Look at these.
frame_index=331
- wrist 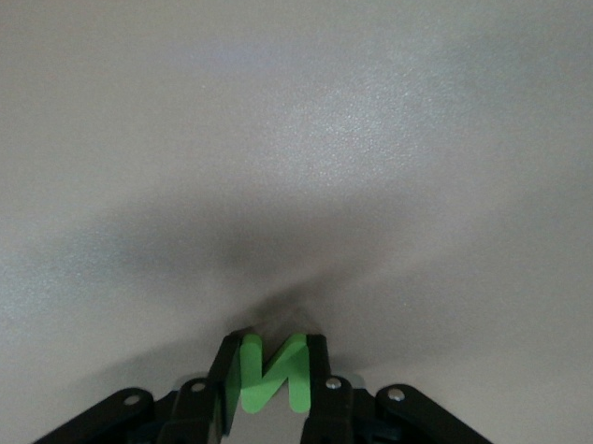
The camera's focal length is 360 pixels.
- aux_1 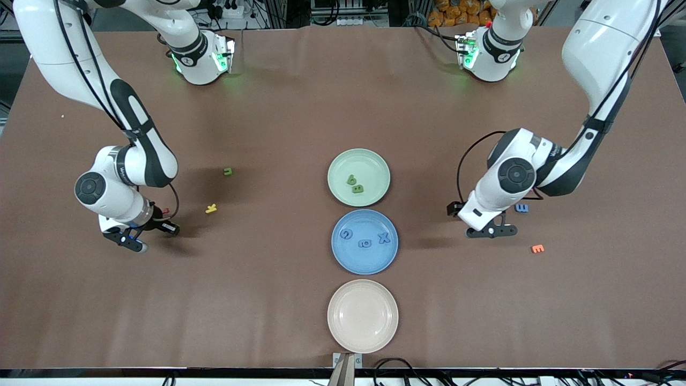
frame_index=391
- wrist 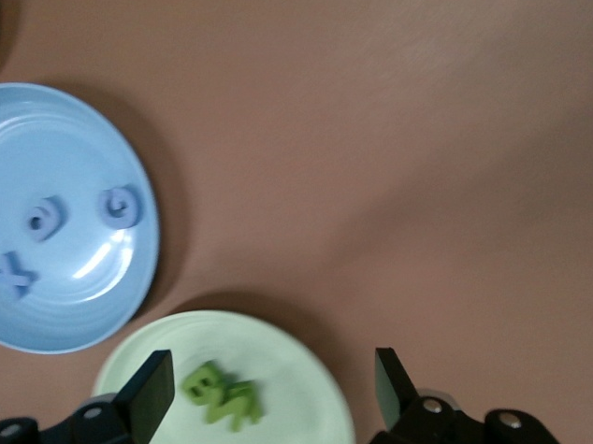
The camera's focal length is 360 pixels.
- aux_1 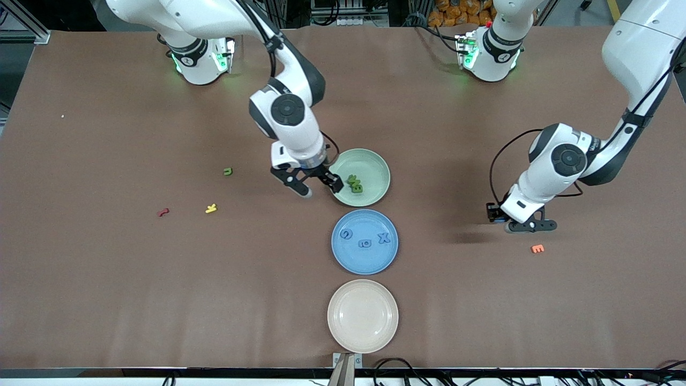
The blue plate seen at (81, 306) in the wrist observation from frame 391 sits 28.7 centimeters from the camera.
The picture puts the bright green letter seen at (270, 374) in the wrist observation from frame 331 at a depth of 15.0 centimeters.
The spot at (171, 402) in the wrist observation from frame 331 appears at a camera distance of 11.7 centimeters.
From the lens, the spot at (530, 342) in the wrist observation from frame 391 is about 25.3 centimeters away.
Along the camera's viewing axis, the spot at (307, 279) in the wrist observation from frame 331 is 15.4 centimeters out.
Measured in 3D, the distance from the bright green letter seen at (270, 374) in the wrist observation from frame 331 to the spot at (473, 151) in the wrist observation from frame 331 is 12.4 centimeters.
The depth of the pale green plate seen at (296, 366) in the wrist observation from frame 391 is 26.8 centimeters.
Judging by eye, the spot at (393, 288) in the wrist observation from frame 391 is 26.0 centimeters from the camera.
